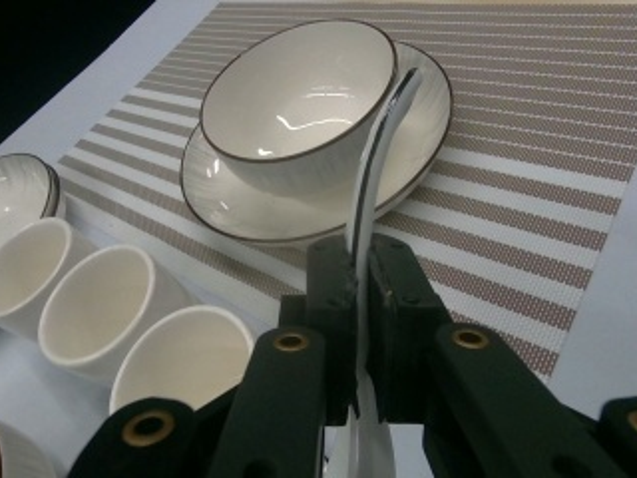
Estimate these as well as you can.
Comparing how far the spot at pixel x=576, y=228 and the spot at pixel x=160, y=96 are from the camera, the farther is the spot at pixel x=160, y=96.
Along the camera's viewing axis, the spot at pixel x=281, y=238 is 23.1 cm out.
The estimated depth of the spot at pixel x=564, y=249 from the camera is 21.3 cm.
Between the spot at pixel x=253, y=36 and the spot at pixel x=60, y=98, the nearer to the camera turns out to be the spot at pixel x=253, y=36.
